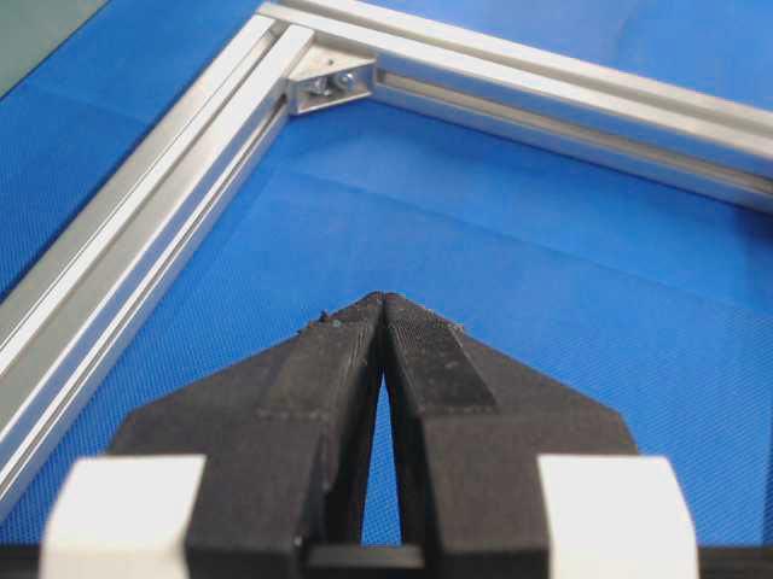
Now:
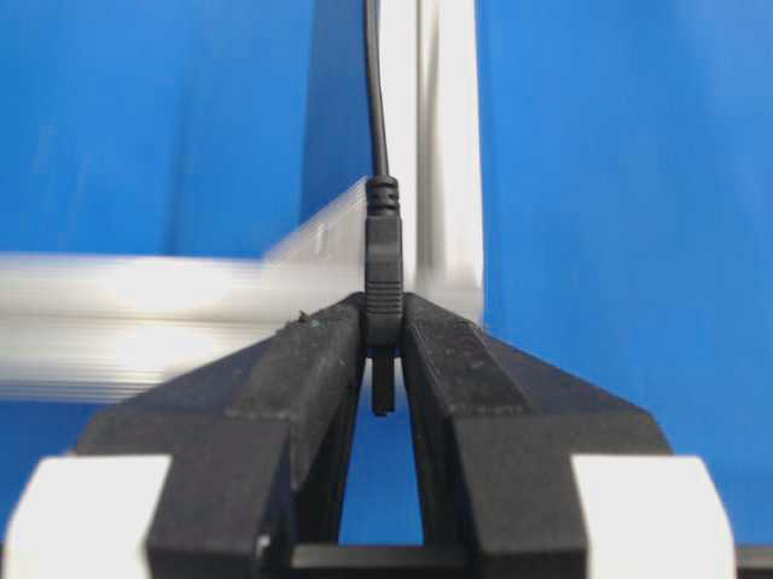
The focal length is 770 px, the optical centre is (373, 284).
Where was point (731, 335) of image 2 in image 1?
out of view
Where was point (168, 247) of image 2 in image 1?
out of view
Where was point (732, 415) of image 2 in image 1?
out of view
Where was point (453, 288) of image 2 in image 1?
out of view
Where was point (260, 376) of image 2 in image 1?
on the gripper
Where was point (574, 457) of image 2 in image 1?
on the gripper
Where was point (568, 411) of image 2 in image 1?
on the gripper
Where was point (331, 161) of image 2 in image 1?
out of view
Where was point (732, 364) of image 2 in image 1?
out of view
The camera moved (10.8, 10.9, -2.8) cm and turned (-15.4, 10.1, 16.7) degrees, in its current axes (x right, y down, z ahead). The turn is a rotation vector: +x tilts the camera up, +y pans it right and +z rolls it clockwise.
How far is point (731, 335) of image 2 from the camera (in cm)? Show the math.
Same point in image 1: out of view, so can't triangulate
Depth by eye ≈ 23.1 cm
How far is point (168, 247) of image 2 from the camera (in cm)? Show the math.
Same point in image 1: out of view, so can't triangulate
Depth by eye ≈ 23.3 cm
